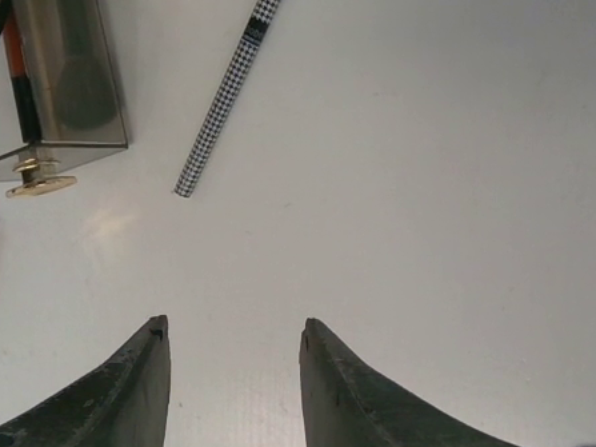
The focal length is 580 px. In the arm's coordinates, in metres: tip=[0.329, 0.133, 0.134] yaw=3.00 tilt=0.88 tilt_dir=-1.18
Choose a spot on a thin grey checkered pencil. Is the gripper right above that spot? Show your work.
Thin grey checkered pencil: pixel (234, 74)
Spot straight below the gripper: (386, 260)
Error right in the picture ≈ -0.077 m
Error up in the picture ≈ 0.085 m
Picture right, in the arm's axes = (cos(yaw), sin(yaw)) = (cos(3.00), sin(3.00)) = (-0.990, 0.141)
Picture up, in the arm's axes = (-sin(yaw), cos(yaw)) = (-0.141, -0.990)
Move = error right × picture right + error up × picture up = -0.077 × (-0.990, 0.141) + 0.085 × (-0.141, -0.990) = (0.064, -0.095) m
Target = tip + move = (0.329, 0.133) + (0.064, -0.095) = (0.393, 0.038) m
Distance to move = √(0.064² + (-0.095)²) = 0.115 m
Lined up (within 0.02 m)? 0.115 ≥ 0.02, so no
